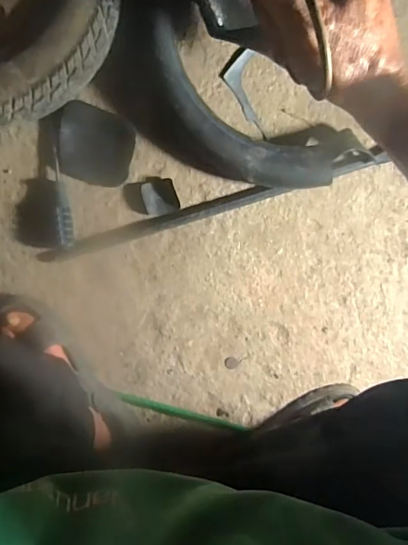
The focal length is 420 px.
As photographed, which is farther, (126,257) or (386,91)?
(126,257)

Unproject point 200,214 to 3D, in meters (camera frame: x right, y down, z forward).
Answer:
(-0.005, -0.087, 0.648)

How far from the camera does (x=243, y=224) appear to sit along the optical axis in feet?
2.139

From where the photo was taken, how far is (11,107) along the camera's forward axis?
22.22 inches

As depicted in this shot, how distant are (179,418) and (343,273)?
0.351m

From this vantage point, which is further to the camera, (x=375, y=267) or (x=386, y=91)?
(x=375, y=267)

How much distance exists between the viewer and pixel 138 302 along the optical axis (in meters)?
0.651

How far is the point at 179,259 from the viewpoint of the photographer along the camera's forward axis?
656 mm

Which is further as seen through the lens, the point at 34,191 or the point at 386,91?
the point at 34,191

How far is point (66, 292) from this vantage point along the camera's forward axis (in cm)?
65.2

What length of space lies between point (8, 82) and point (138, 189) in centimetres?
20.5

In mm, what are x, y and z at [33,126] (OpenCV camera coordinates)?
(-247, -210, 636)

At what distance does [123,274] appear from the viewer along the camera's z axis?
2.116 ft

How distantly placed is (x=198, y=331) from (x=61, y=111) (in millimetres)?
377

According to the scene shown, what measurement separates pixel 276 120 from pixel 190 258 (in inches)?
9.54

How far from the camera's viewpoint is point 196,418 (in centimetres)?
67.0

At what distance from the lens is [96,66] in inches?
23.20

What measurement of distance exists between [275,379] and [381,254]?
0.263 m

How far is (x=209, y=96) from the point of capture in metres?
0.635

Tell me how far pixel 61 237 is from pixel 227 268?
9.73 inches

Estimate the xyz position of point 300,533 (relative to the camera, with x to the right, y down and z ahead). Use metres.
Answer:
(0.062, 0.167, 0.260)
